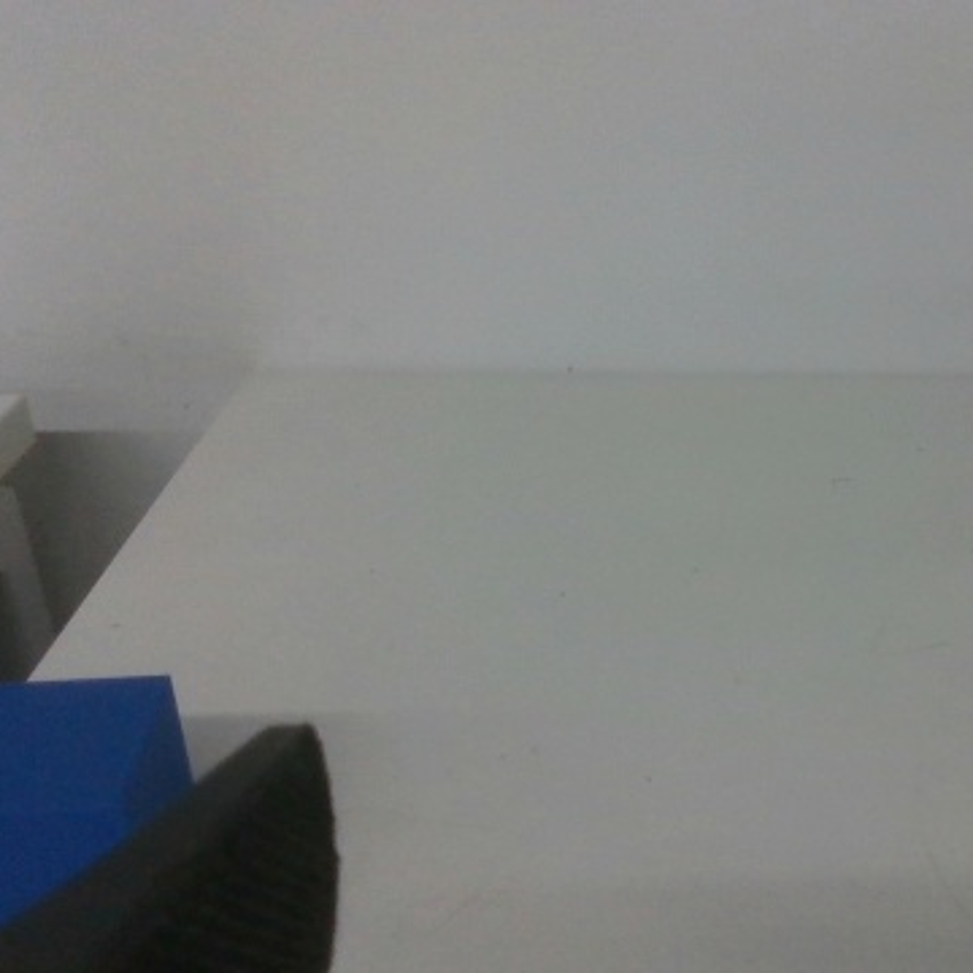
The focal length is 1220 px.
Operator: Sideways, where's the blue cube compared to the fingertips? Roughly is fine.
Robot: left: 0.15 metres
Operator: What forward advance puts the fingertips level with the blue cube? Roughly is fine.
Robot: approx. 0.16 metres
